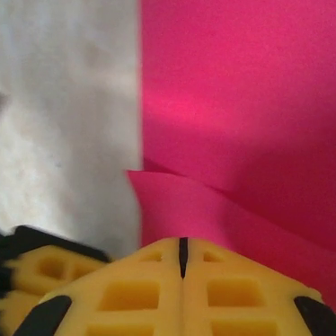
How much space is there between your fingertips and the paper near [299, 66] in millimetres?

57 mm.

